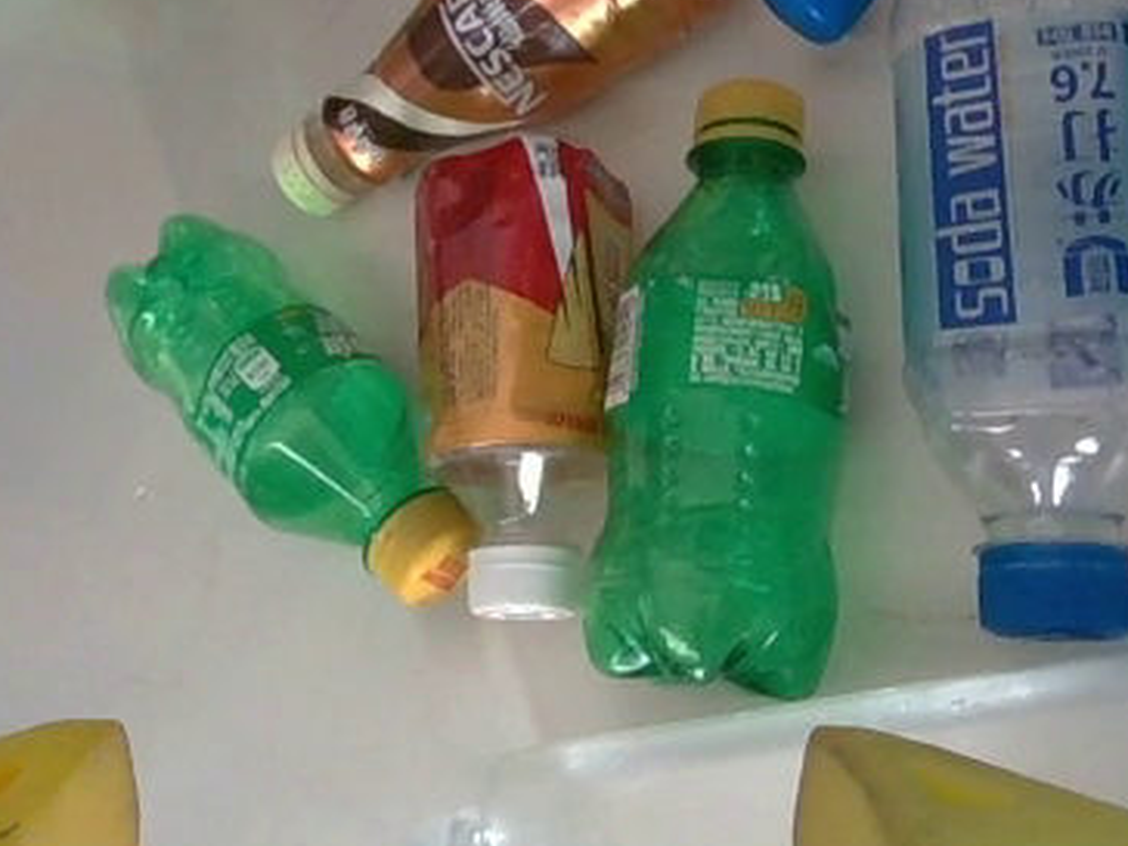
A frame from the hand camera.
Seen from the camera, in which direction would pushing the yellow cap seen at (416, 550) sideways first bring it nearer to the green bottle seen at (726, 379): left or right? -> right
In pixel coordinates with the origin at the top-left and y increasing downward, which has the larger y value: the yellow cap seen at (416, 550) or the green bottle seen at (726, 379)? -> the yellow cap
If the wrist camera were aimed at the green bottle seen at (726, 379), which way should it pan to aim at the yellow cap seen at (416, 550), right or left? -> left
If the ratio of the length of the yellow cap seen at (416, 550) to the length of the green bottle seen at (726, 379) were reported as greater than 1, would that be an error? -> yes
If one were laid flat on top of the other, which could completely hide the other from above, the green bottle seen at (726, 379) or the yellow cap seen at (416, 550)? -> the green bottle
